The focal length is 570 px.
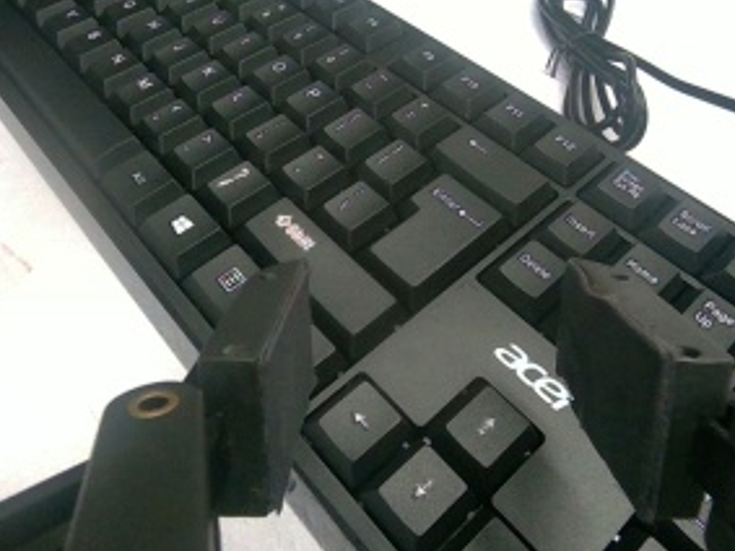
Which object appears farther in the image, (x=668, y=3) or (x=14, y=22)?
(x=668, y=3)

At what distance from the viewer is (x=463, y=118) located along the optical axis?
0.572ft

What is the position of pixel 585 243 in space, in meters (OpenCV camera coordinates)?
(0.055, -0.008, 0.141)

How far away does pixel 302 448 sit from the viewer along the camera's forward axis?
0.121 metres

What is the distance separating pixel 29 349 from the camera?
0.154m

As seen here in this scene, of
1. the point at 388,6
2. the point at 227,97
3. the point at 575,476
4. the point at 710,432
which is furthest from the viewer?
the point at 388,6

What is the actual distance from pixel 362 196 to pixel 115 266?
2.99 inches

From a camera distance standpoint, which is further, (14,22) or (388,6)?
(388,6)

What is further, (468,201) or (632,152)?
(632,152)

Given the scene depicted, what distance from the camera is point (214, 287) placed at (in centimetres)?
14.1

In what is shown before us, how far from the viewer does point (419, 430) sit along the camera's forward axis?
0.121m

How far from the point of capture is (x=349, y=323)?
0.133m

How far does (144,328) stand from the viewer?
157 mm

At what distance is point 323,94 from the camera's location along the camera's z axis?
17.9cm

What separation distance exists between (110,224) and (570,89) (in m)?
0.165

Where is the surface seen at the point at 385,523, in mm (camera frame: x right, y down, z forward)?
(4, 49, 111)

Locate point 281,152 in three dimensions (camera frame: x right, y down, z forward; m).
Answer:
(-0.025, -0.036, 0.165)

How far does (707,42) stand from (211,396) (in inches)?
10.03

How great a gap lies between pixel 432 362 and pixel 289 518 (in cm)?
4.7

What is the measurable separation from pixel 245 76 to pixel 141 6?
0.062 m

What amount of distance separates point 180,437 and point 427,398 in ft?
0.238

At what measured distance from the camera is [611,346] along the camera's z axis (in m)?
0.080

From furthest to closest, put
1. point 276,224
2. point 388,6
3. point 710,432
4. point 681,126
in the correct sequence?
point 388,6 → point 681,126 → point 276,224 → point 710,432
